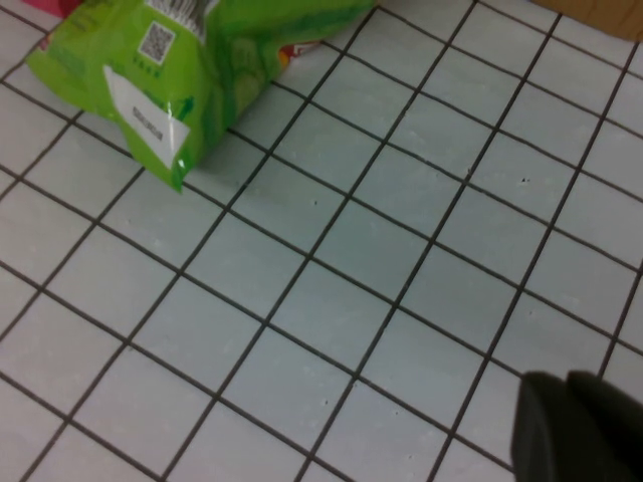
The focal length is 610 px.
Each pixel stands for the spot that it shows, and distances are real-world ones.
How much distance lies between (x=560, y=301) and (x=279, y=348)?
13.6 centimetres

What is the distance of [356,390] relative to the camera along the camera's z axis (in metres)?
0.27

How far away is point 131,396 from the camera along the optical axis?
0.26m

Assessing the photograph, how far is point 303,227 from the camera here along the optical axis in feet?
0.99

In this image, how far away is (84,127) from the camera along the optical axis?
316mm

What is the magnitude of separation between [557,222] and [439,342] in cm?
9.2

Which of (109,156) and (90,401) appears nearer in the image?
(90,401)

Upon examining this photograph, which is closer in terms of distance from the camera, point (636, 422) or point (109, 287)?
point (636, 422)

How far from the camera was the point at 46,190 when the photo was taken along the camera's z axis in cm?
30.0

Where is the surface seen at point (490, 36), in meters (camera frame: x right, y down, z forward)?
(0.100, -0.127, 0.358)

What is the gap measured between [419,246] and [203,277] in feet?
0.35

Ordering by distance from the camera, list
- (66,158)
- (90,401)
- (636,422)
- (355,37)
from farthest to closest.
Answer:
(355,37) → (66,158) → (90,401) → (636,422)

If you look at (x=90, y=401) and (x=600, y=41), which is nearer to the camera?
(x=90, y=401)

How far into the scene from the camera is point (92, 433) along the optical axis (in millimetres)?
257

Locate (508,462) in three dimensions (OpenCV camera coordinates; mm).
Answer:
(81, 89, 264)

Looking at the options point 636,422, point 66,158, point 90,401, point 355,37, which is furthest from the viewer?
point 355,37

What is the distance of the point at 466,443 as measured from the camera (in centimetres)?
26.5

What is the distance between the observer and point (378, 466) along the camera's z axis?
10.21 inches

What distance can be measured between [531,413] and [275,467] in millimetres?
171

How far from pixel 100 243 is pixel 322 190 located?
0.362ft

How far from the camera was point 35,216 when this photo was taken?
29.4cm

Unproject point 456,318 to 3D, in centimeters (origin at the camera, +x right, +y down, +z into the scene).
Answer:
(6.5, 3.0, 28.8)

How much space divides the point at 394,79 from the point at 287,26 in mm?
75
